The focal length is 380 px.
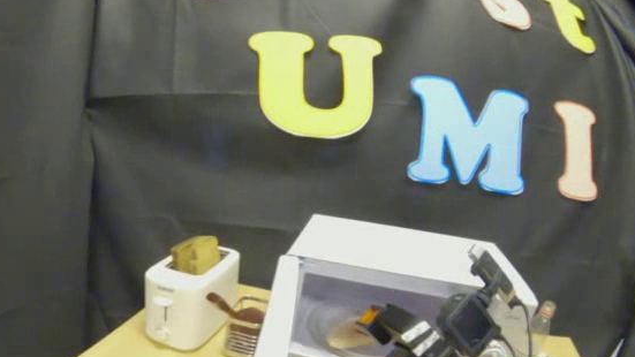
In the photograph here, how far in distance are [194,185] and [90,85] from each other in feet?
1.55

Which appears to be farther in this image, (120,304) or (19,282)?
(120,304)

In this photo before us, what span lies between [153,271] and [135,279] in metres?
0.43

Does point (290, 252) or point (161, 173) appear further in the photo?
point (161, 173)

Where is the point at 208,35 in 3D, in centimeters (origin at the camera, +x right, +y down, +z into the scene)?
(-27.0, -47.8, 96.8)

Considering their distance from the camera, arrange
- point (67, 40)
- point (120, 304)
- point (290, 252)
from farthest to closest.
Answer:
point (120, 304)
point (67, 40)
point (290, 252)

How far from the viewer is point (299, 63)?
97.7 cm

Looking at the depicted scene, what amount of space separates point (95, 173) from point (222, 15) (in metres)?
0.66

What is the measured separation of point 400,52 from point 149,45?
2.364ft

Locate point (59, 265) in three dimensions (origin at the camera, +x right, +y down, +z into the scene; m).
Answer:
(-0.672, 0.256, 0.769)

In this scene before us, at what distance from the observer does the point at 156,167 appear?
3.148ft

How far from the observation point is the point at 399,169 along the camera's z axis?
102.2 centimetres

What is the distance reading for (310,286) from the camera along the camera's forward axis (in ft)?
2.27

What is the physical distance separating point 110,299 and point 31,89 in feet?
2.53

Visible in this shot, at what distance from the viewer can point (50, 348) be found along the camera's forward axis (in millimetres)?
702

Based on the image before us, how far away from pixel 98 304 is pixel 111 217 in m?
0.34

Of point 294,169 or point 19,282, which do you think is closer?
point 19,282

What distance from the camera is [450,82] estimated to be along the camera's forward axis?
0.98 m

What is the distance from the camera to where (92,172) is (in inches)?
35.98

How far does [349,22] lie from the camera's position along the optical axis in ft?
3.20

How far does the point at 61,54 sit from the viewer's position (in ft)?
2.56

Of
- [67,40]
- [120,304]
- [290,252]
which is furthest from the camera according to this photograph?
[120,304]

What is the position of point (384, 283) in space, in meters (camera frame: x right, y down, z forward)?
(0.112, 0.173, 0.546)
